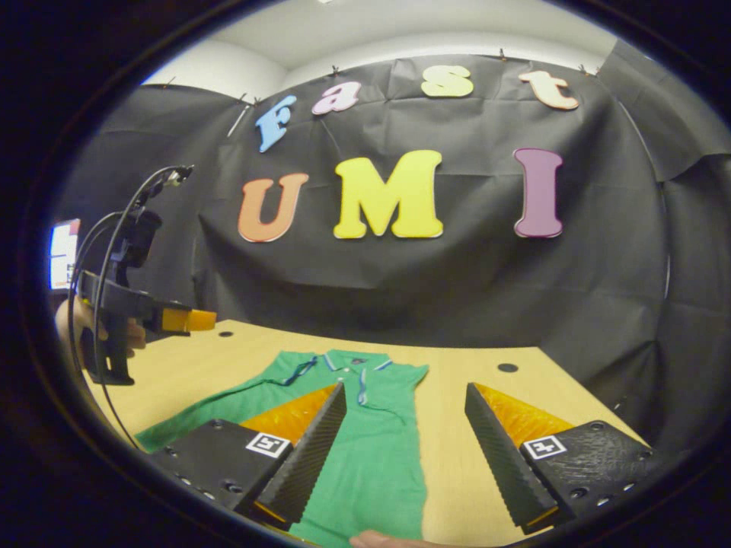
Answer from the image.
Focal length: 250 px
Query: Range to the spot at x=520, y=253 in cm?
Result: 57.6
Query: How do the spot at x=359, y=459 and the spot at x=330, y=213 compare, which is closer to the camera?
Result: spot at x=359, y=459
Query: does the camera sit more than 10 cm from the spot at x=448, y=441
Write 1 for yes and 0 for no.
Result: 1
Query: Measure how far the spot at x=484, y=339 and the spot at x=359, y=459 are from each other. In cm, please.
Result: 55.7
